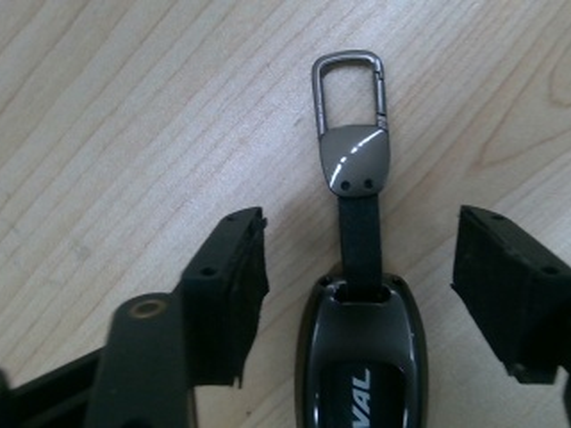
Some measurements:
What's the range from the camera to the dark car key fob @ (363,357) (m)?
It's about 0.116 m away.
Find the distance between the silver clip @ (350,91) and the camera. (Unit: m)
Estimated at 0.120 m.
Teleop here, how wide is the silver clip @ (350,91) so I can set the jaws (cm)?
It measures about 2.0 cm.
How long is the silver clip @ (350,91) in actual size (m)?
It's about 0.043 m long.
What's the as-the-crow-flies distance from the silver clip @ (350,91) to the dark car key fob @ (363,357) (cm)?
My estimate is 8.1 cm.
